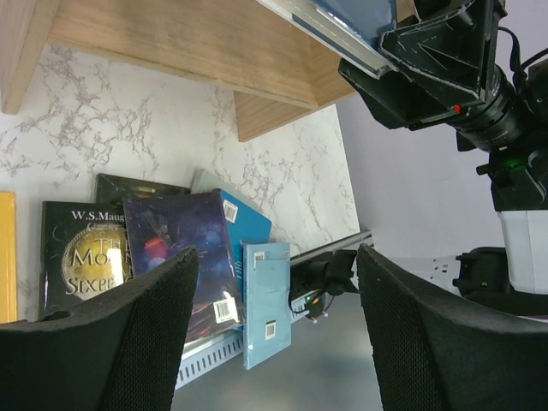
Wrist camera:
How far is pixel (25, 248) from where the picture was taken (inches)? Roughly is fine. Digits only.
17
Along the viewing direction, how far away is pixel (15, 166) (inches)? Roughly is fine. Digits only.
17
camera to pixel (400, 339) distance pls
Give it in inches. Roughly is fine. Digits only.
4
